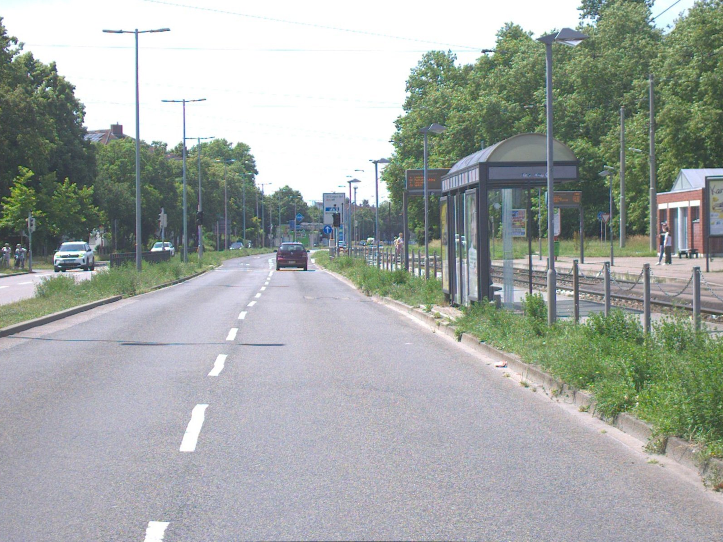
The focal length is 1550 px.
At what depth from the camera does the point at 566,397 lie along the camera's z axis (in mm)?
14609

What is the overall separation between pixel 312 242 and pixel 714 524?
70.7 m

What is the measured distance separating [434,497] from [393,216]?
45229 millimetres

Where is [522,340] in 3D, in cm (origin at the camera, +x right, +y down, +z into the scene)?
(204, 87, 1963)

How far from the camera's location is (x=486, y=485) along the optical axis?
975 cm

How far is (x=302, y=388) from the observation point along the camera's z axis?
15615mm

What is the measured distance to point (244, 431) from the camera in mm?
12169

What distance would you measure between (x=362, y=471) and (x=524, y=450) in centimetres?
148

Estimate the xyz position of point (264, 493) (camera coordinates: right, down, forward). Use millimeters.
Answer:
(-577, 1321, 9231)

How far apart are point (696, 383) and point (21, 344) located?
11.5 m

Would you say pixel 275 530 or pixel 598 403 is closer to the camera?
pixel 275 530

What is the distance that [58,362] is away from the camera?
1835 cm

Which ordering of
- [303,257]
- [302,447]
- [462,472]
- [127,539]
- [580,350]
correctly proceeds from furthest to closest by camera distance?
[303,257] → [580,350] → [302,447] → [462,472] → [127,539]

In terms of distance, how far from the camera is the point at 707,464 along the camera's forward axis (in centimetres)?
1027

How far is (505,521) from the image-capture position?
8.54 meters

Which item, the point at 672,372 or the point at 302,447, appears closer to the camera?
the point at 302,447

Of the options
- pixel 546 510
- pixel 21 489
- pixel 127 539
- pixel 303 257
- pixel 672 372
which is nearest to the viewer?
pixel 127 539

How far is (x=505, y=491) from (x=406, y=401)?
16.6 ft

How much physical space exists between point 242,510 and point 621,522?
210 centimetres

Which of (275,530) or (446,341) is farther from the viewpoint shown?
(446,341)

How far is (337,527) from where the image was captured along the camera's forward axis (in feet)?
27.0

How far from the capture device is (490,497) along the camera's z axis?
30.4 ft

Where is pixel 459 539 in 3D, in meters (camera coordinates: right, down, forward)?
(0.50, 1.36, 7.88)
